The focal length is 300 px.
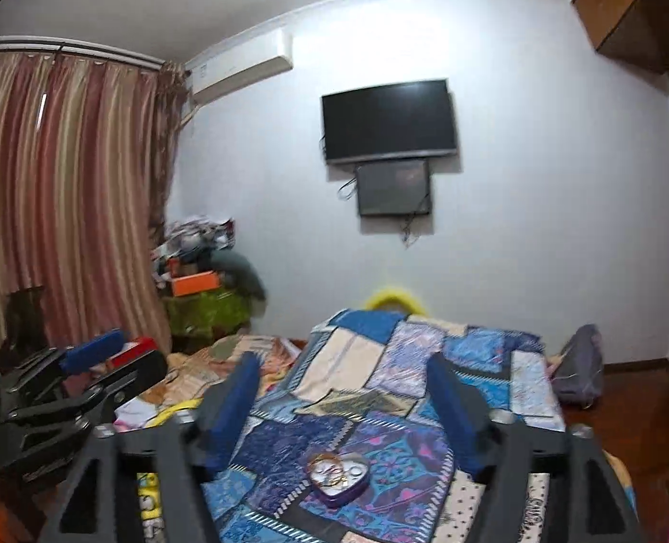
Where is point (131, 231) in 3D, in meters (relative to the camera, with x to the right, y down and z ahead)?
(-1.364, -0.283, 1.641)

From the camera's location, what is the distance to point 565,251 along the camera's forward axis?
1236 millimetres

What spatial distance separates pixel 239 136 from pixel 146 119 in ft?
2.699

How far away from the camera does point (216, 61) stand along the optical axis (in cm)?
166.2

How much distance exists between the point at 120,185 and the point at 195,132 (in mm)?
764

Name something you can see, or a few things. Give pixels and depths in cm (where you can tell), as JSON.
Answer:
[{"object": "heart-shaped tin", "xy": [338, 477], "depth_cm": 36.8}, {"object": "yellow blanket", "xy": [172, 410]}]

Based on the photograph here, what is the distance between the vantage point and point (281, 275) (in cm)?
191.6

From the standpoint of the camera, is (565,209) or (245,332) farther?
(245,332)

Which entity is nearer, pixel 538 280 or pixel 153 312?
pixel 538 280

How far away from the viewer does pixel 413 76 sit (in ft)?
4.477

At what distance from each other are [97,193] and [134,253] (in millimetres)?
499

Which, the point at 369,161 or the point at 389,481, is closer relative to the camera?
the point at 389,481

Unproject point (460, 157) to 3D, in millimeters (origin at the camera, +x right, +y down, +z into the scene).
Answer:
(660, -608, 1377)

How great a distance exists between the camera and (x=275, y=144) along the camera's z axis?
5.770ft

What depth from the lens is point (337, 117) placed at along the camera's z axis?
1507 millimetres

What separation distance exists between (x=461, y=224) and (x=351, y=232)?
62.3 cm

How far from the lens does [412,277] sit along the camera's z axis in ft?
5.277

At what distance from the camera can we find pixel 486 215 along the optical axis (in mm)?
1386
